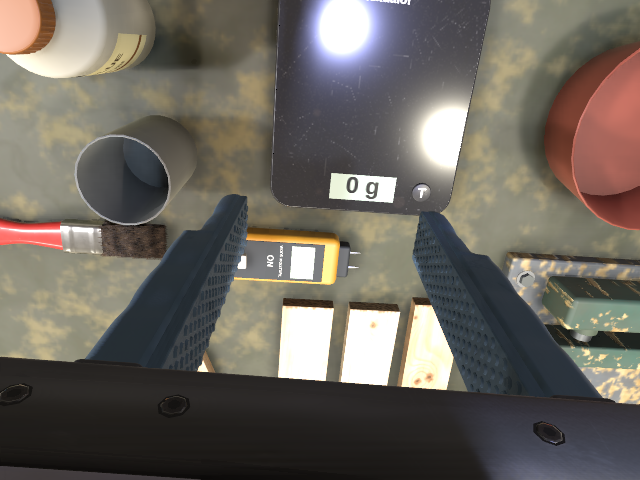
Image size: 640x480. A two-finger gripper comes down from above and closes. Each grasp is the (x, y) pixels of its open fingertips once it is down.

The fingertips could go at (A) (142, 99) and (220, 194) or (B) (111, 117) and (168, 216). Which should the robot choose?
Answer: B

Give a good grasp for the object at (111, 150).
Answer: [[94, 123], [176, 214]]

